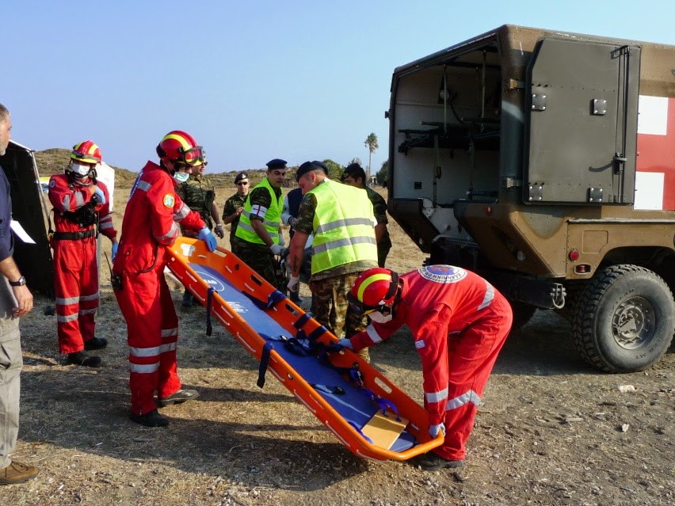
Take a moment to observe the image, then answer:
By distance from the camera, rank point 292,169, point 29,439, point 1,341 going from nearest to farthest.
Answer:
point 1,341 → point 29,439 → point 292,169

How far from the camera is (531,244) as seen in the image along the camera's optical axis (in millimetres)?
4884

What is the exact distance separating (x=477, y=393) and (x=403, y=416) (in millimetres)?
468

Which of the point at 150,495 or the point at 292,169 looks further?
the point at 292,169

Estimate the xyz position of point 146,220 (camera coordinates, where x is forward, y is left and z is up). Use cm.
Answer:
(402, 126, 21)

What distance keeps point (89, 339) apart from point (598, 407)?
443 cm

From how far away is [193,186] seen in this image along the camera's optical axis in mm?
7249

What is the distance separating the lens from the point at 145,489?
10.5ft

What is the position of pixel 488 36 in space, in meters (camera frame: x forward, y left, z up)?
(4.95, -1.20, 1.74)

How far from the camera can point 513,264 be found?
5.20m

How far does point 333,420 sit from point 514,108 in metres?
2.89

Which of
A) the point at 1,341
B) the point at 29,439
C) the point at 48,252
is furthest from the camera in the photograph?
the point at 48,252

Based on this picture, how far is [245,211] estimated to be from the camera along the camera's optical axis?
21.0 ft

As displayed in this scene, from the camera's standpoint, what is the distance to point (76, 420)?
4.07m

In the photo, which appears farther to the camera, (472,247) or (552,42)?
(472,247)

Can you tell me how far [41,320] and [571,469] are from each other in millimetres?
5556

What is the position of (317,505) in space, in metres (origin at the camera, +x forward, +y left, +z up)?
(3.13, 0.10, -1.28)

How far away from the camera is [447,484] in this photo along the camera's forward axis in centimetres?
342

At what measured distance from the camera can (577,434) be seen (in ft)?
13.6

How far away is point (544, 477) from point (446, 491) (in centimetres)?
62

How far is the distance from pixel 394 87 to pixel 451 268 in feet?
10.7

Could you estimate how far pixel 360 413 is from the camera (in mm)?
3720

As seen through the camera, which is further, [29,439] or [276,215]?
[276,215]
